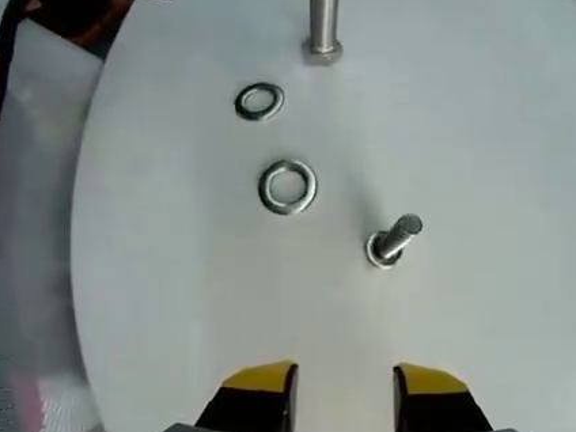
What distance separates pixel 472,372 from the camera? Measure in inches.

about 4.9 in

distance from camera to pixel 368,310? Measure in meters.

about 0.144 m

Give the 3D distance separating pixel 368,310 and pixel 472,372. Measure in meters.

about 0.077 m

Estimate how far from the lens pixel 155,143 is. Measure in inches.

about 7.7 in

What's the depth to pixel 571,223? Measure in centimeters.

about 14.2 cm

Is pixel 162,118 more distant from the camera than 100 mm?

yep

